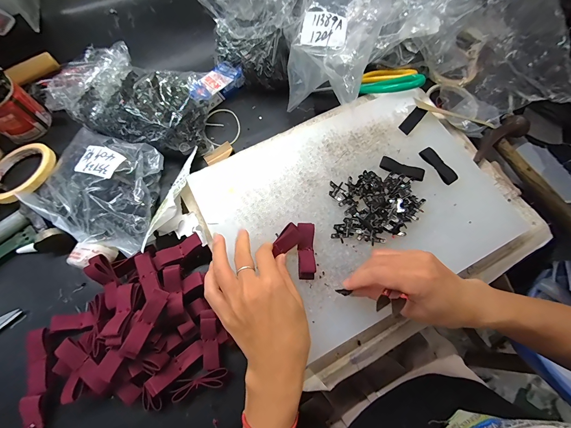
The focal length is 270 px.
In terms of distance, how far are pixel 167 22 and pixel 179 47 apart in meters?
0.039

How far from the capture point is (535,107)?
1.493 feet

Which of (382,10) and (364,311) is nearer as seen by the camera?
(364,311)

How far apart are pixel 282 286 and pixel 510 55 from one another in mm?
526

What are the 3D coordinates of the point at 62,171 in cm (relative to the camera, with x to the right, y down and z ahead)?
(-29.2, -5.5, 35.3)

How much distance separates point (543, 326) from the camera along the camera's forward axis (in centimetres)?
25.6

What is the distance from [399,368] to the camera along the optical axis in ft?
1.242

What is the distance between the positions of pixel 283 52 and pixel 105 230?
1.128 ft

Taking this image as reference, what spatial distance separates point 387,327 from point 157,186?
1.164 feet

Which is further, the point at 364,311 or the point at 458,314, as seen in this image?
the point at 364,311

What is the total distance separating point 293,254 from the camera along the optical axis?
316 mm

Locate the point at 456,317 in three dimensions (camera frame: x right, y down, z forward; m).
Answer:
(0.155, 0.094, 0.245)

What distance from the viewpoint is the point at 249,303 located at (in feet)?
0.770

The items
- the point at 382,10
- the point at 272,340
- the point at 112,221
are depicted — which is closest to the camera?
the point at 272,340

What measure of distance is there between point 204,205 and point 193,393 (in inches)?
8.34

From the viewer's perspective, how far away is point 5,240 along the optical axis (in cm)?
34.0

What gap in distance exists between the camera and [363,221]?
325 millimetres

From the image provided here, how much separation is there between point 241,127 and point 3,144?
344mm

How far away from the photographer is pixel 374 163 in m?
0.364

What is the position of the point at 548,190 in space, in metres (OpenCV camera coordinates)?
(0.376, -0.034, 0.385)

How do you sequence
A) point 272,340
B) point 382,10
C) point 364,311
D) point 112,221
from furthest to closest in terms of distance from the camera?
point 382,10 → point 112,221 → point 364,311 → point 272,340

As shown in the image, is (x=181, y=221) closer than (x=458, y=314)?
No

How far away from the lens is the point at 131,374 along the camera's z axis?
276mm
